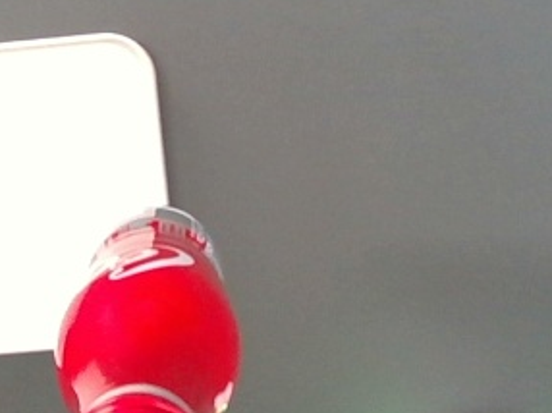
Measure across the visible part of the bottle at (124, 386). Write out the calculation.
Real size ≈ 4.2 cm
Opposite edges: (60, 386), (232, 386)
Apparent size = 232 − 60 = 172 px
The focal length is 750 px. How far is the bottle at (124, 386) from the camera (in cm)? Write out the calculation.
Distance = focal length × real size ÷ apparent size = 750 × 4.2 ÷ 172 = 18.3 cm
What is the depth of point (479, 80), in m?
0.56
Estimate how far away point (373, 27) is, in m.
0.55
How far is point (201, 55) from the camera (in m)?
0.56
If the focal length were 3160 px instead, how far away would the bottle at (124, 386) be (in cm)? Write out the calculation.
Distance = focal length × real size ÷ apparent size = 3160 × 4.2 ÷ 172 = 77.2 cm
